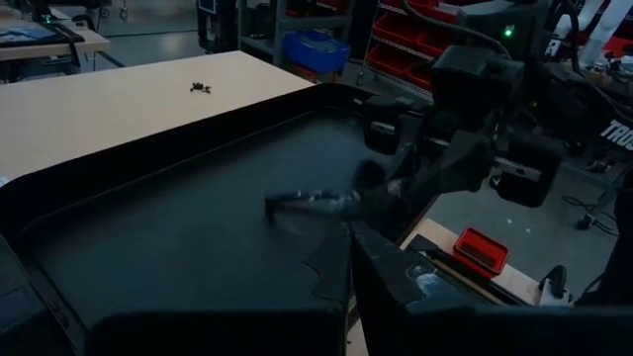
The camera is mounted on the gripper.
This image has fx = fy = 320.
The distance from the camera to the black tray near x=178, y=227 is 261 mm.
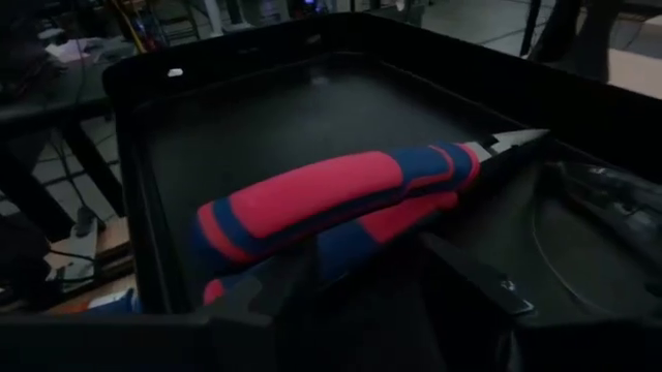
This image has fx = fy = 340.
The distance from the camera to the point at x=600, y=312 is 129 mm.
